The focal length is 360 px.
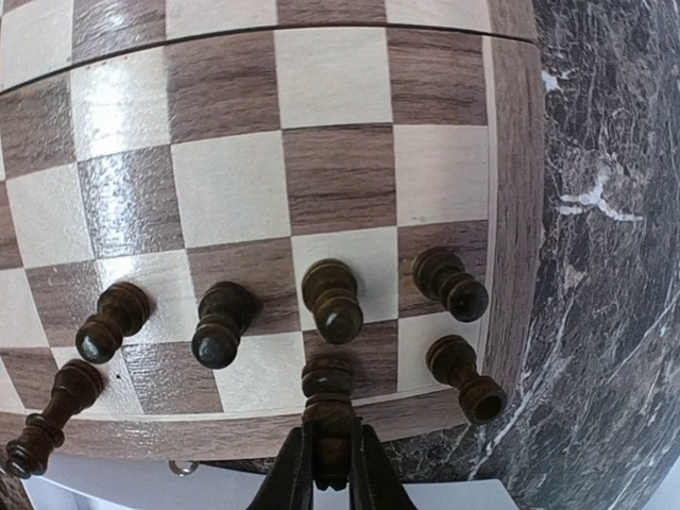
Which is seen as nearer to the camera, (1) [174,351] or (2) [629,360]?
(1) [174,351]

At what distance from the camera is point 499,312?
11.8cm

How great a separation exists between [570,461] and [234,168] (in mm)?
286

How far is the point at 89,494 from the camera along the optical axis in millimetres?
106

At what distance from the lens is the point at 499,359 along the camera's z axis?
124mm

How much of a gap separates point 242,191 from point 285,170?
0.51 inches

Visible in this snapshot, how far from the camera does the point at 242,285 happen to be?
0.338ft

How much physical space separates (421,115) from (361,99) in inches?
0.70

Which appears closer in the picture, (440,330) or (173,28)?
(173,28)

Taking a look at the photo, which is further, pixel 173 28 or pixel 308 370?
pixel 308 370

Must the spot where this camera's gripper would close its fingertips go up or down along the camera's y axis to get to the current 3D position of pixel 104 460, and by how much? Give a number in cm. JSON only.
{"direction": "down", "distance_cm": 4.1}

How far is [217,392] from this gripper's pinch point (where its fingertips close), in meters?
0.043

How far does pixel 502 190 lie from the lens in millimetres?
105

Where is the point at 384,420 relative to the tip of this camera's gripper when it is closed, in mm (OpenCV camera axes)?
(20, 9, 31)

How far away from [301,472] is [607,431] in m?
0.266

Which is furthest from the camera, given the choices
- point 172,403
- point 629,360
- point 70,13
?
point 629,360

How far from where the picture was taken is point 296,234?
101mm

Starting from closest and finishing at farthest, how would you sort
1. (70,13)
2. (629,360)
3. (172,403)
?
(70,13)
(172,403)
(629,360)

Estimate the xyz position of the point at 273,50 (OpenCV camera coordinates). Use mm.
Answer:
(-15, -55, 86)

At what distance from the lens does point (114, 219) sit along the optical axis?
0.092 m

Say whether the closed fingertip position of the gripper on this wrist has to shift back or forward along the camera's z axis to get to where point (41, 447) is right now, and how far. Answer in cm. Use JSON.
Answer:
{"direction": "back", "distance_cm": 2.6}

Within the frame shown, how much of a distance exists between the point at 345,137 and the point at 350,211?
0.068ft

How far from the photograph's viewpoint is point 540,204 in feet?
0.357

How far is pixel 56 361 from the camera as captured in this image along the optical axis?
102mm

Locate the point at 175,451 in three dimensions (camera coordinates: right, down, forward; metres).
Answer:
(-0.060, 0.075, 0.118)

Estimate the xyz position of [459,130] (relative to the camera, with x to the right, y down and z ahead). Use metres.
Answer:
(0.038, -0.037, 0.098)

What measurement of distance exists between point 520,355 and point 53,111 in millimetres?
181
